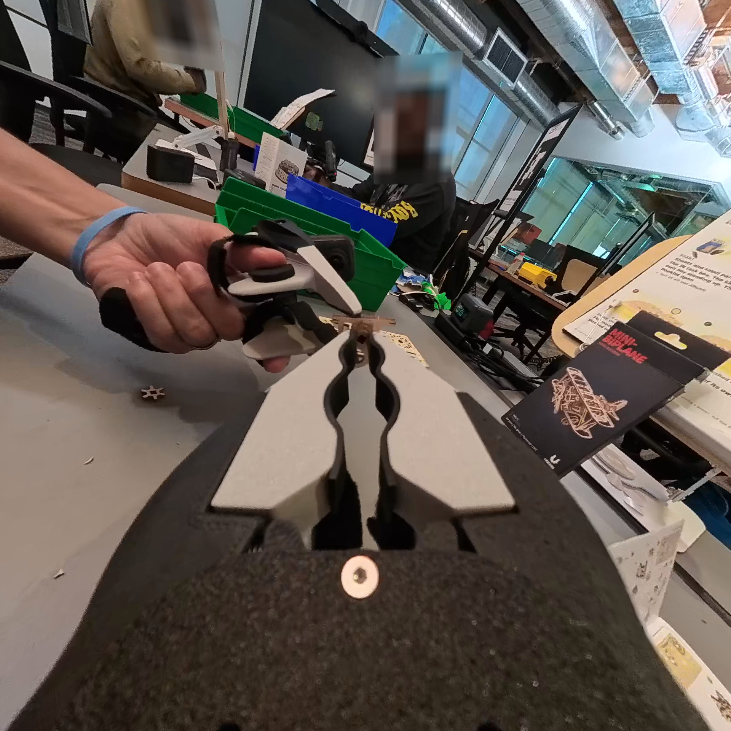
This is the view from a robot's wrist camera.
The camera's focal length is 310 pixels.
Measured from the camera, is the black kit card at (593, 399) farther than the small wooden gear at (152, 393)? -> yes
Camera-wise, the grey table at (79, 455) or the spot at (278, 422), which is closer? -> Going with the spot at (278, 422).
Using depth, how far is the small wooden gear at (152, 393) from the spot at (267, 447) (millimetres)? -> approx 208 millimetres
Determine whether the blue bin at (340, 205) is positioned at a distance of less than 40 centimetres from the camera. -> no
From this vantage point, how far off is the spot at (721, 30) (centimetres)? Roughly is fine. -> That's 276 centimetres.
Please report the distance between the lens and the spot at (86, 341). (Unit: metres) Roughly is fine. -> Looks like 0.25 metres.
